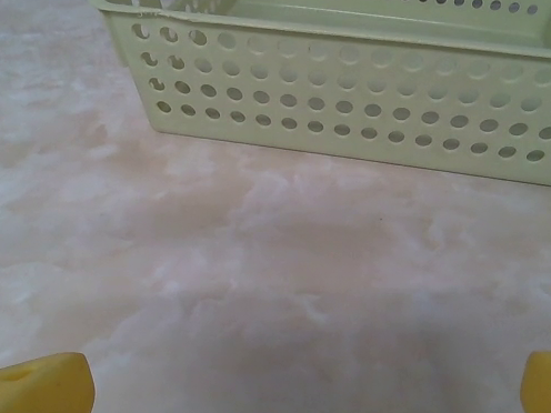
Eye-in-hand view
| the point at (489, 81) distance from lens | 20 centimeters. |
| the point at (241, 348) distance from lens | 18 centimeters. |
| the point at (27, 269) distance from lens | 21 centimeters. |
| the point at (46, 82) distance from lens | 32 centimeters. |
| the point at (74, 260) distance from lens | 21 centimeters. |
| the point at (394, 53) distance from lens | 20 centimeters. |
